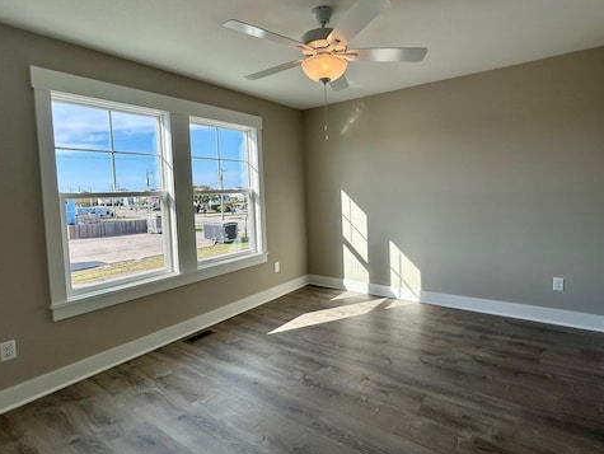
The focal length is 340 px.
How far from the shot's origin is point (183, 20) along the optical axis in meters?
2.27

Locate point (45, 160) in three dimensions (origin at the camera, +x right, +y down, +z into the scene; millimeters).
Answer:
(-1795, -472, 2504)

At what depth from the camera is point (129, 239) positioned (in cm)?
312

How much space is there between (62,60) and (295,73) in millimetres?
1821

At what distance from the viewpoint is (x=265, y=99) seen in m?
4.19

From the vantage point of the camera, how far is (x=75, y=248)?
9.07 feet

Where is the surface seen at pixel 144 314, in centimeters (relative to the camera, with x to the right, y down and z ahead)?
(-138, 76, 316)

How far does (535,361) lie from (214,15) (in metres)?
3.38

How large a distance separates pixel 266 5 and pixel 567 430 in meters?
3.00

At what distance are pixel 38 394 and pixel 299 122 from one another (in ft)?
12.7

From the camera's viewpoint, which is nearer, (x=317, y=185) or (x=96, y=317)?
(x=96, y=317)

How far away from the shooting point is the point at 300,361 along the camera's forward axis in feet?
9.25

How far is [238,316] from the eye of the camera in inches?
155

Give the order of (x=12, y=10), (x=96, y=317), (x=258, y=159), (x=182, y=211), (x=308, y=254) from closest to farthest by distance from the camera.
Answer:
(x=12, y=10) → (x=96, y=317) → (x=182, y=211) → (x=258, y=159) → (x=308, y=254)

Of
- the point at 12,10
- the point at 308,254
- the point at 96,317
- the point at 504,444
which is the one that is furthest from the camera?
the point at 308,254

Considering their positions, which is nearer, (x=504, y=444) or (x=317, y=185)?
(x=504, y=444)

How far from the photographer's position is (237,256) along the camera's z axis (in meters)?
4.05

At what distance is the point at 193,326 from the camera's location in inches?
140

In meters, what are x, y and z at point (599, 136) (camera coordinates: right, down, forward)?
(2.61, -0.79, 2.85)

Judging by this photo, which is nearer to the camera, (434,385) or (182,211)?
(434,385)

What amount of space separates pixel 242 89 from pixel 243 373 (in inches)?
113

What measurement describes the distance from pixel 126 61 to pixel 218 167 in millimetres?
1290

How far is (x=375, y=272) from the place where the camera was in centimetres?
438
